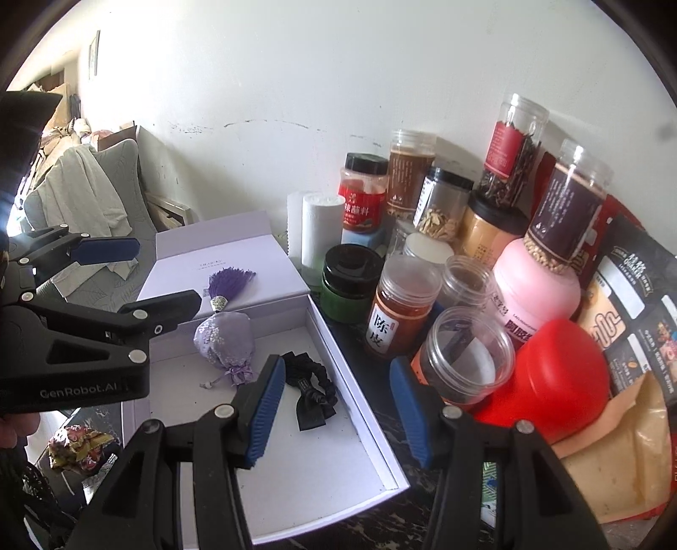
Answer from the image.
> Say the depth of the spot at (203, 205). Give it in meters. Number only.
0.65
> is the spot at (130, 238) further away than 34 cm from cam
no
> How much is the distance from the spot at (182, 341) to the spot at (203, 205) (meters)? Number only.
0.55
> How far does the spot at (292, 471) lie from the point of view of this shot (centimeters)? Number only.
20
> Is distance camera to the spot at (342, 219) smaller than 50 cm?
yes
